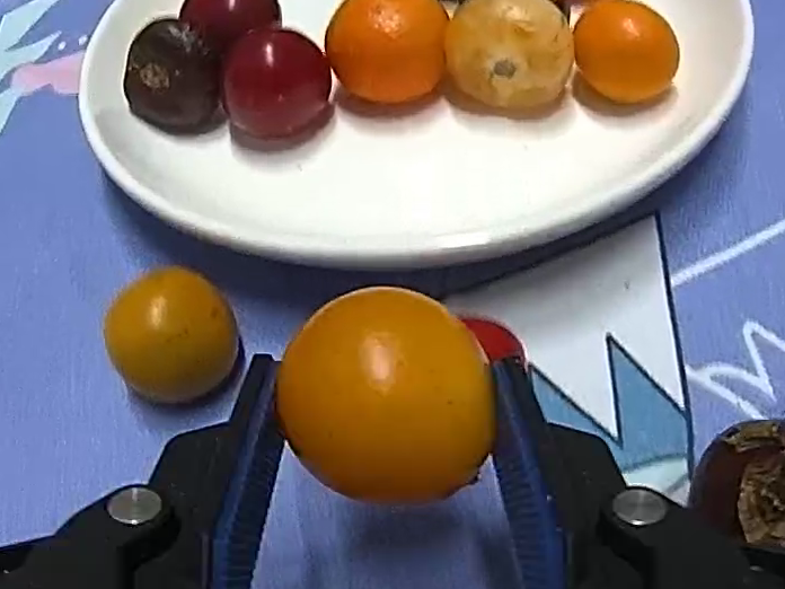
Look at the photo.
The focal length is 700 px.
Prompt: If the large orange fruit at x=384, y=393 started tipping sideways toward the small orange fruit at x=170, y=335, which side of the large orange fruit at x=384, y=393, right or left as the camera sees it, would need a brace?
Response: Left

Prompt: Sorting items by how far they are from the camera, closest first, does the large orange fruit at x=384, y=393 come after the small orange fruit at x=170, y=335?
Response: No

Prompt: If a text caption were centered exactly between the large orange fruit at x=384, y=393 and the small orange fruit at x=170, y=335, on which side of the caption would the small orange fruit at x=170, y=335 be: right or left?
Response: Left

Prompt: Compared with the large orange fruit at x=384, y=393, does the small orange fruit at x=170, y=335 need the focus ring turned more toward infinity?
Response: Yes

